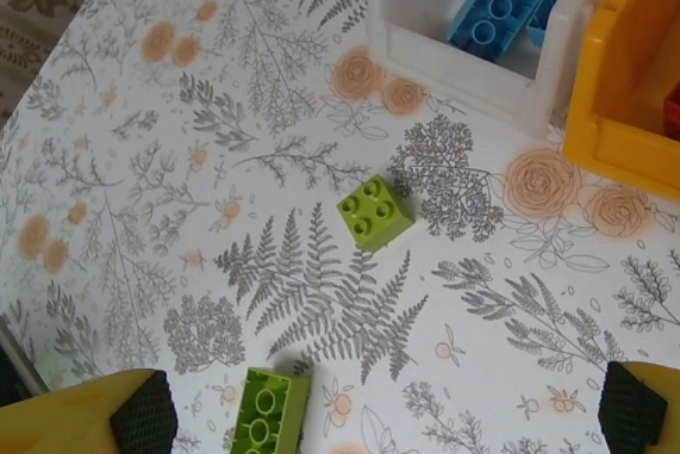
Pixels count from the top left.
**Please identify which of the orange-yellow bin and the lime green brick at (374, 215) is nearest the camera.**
the orange-yellow bin

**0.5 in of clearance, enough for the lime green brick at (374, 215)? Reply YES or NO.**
NO

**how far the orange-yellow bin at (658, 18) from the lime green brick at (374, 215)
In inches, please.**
about 7 in

